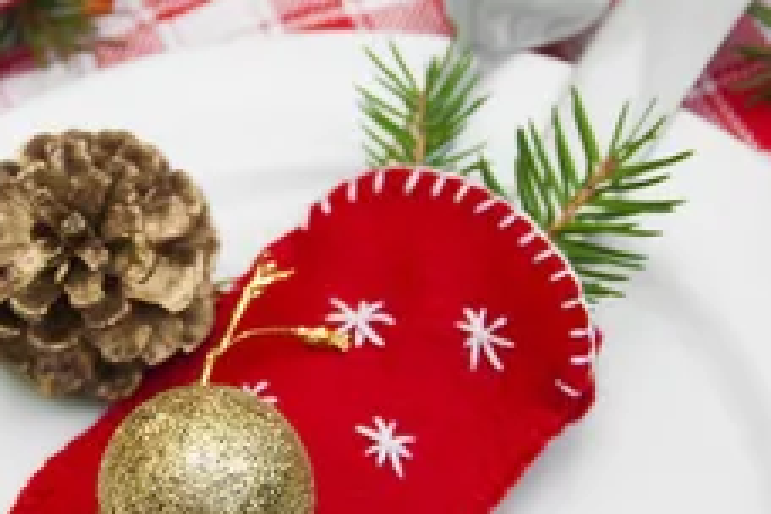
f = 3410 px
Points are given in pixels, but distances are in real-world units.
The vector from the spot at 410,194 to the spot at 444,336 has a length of 3.0 cm.
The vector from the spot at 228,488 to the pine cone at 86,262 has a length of 7.4 cm.
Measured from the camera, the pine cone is 66.4 cm away.
